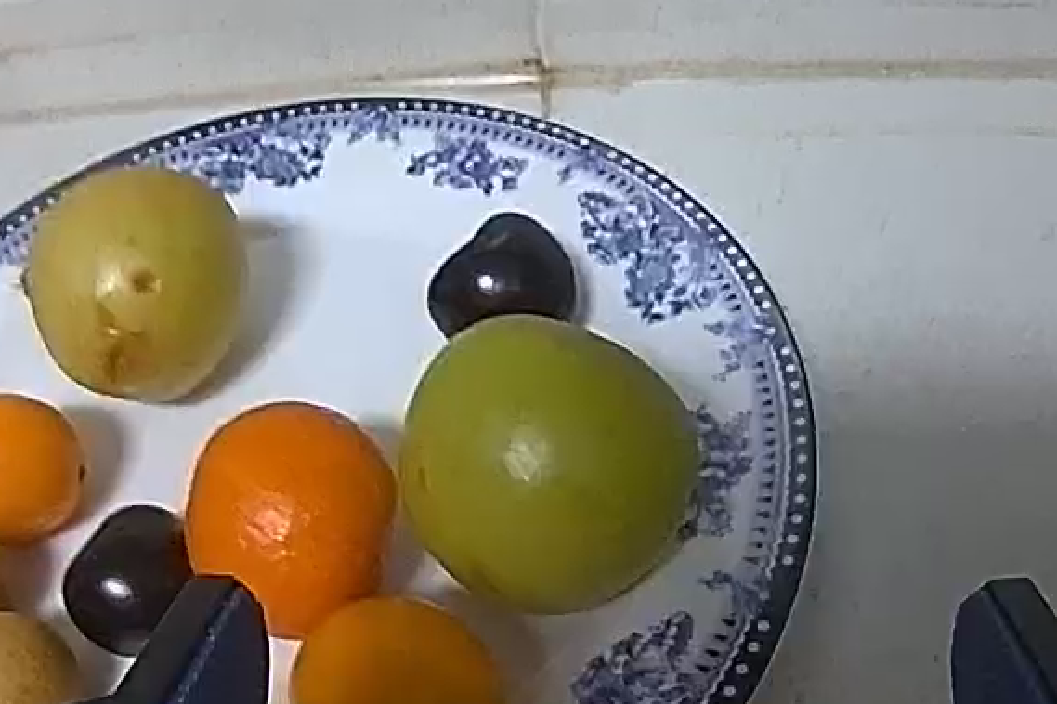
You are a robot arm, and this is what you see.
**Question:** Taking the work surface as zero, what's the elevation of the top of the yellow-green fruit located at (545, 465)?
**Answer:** Around 48 mm

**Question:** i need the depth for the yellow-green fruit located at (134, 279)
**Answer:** Around 208 mm

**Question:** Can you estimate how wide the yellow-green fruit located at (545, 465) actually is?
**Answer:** Around 46 mm

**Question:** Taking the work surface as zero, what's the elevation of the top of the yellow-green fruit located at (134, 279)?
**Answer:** Around 47 mm

